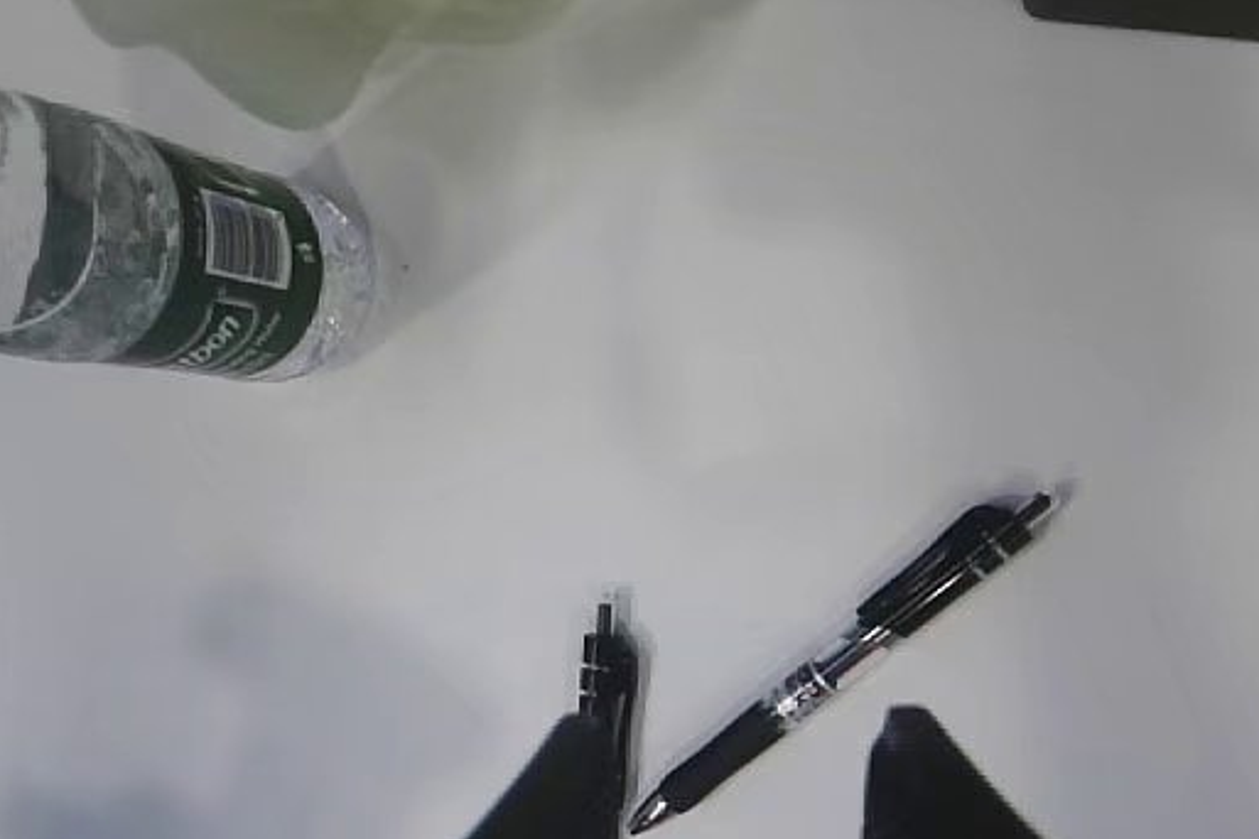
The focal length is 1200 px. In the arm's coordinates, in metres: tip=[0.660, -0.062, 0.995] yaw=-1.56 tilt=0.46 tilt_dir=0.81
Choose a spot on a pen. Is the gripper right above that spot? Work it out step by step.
Pen: at (992, 533)
Where the gripper would land: (975, 514)
Gap right in the image ≈ 0.005 m
Gap up in the image ≈ -0.004 m
Image right, in the arm's axes = (cos(yaw), sin(yaw)) = (cos(-1.56), sin(-1.56)) = (0.011, -1.000)
Image up, in the arm's axes = (-sin(yaw), cos(yaw)) = (1.000, 0.011)
Move = gap right × image right + gap up × image up = 0.005 × (0.011, -1.000) + (-0.004) × (1.000, 0.011) = (-0.004, -0.005) m
New position = tip + move = (0.660, -0.062) + (-0.004, -0.005) = (0.656, -0.067) m
Length of the move = √((-0.004)² + (-0.005)²) = 0.006 m
Lined up (within 0.02 m)? 0.006 < 0.02, so yes
